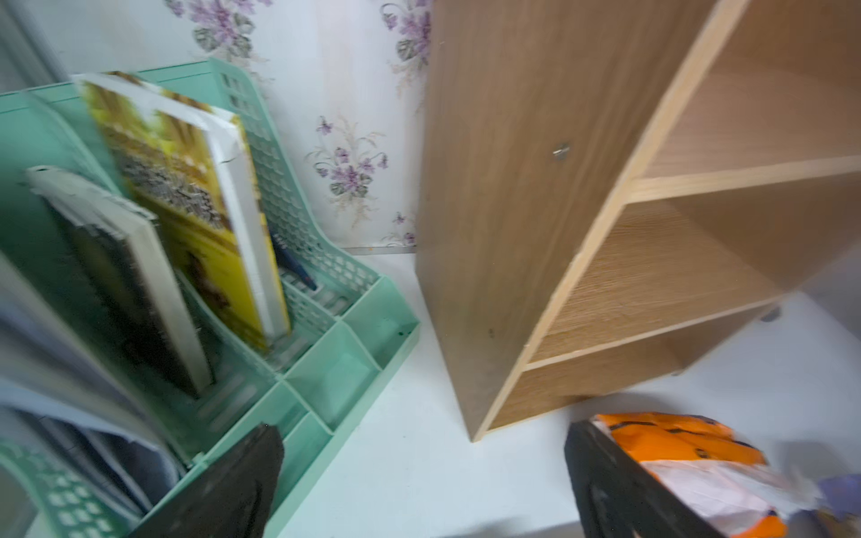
- Guess how far the yellow book is from the lens. (in millimetres) Just the number.
= 251
- Teleop check: in the wrist view, should I jog up or down to line up with the yellow book, and how far, in millimetres?
= up 59
- Is the yellow book left or right of the gripper, and by how much, in millimetres?
= left 206
